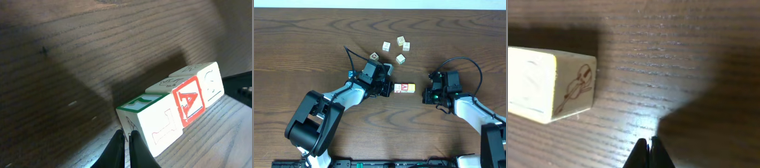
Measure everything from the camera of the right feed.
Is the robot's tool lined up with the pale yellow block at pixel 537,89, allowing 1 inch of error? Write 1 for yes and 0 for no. 0
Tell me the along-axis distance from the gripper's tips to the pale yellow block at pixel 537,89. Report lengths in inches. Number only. 0.3
